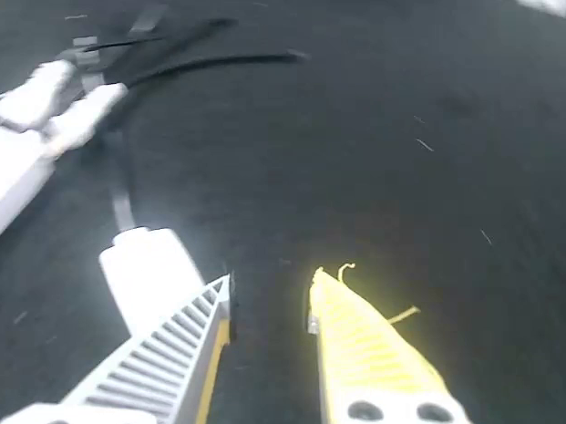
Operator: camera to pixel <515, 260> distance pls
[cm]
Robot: About 22.8cm.
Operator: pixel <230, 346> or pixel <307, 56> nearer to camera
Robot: It's pixel <230, 346>.
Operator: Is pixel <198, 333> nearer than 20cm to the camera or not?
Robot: Yep.
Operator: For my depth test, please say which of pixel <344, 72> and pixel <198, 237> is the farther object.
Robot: Pixel <344, 72> is farther.
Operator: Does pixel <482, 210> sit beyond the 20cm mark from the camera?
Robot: Yep.
